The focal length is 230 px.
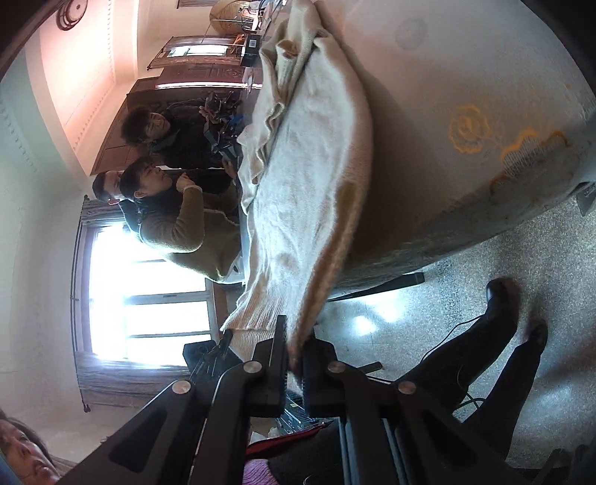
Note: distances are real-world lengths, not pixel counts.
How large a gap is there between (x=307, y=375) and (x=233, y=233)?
96.6 cm

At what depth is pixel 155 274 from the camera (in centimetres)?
231.8

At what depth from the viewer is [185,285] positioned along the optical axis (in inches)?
95.45

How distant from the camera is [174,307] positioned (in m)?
2.313

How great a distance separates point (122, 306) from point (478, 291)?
120.95 inches

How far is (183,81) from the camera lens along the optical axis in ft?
10.075

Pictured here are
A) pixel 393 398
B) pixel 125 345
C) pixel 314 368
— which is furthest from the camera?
pixel 125 345

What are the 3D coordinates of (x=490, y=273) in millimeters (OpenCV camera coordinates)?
(769, 55, 646)

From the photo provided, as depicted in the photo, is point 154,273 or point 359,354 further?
point 154,273

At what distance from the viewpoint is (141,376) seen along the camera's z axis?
5.872 ft

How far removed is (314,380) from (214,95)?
1044 mm

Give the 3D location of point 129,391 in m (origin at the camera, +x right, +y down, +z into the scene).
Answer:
(-1.753, 1.411, 1.670)

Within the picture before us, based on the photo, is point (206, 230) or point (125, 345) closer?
point (206, 230)

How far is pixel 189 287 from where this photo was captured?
2.438 meters

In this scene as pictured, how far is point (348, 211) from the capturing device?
9.6 centimetres

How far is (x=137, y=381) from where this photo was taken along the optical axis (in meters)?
1.751

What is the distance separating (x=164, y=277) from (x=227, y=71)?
14.183 feet
